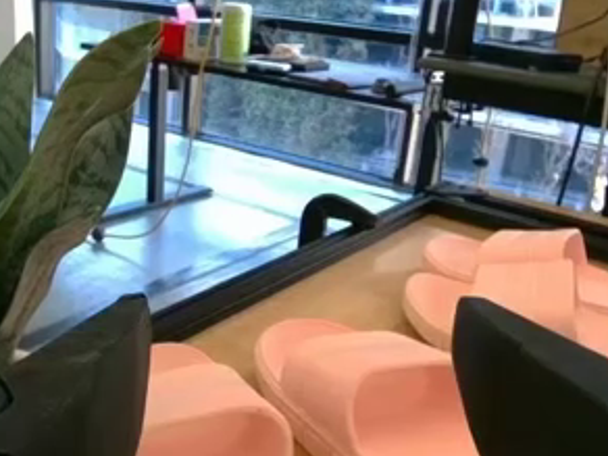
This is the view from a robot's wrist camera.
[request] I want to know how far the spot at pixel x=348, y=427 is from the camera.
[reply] around 13.9 inches
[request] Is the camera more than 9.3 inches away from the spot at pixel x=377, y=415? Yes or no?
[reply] yes
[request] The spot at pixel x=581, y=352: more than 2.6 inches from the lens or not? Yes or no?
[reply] yes
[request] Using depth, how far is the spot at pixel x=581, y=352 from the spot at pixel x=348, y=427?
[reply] around 11.1 inches
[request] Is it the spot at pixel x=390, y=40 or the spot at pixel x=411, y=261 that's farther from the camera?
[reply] the spot at pixel x=390, y=40
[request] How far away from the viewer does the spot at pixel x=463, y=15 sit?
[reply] around 49.0 inches
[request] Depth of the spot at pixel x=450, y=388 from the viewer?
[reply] around 15.2 inches
